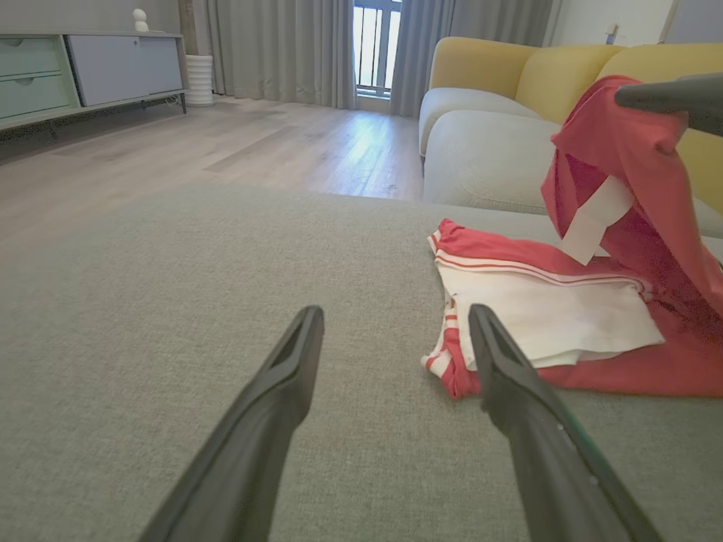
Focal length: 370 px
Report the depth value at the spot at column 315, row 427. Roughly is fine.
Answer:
7in
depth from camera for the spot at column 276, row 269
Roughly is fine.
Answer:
12in
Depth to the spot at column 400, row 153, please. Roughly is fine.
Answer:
88in
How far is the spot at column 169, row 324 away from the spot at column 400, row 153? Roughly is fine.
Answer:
85in
